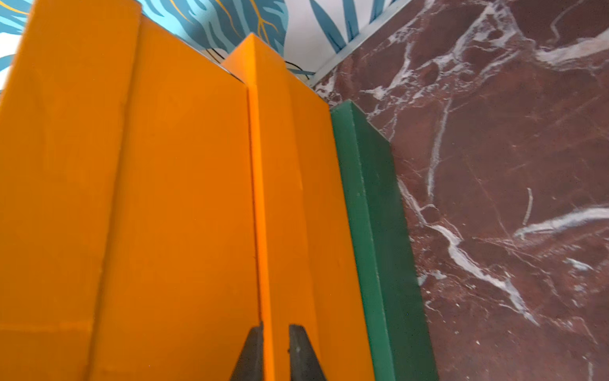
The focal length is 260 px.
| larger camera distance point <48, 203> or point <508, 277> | Point <508, 277> |
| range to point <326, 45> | 47.8 centimetres |
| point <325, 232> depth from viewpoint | 21.7 centimetres |
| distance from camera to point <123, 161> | 10.6 centimetres |
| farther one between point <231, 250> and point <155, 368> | Point <231, 250> |
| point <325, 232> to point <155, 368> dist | 14.5 centimetres |
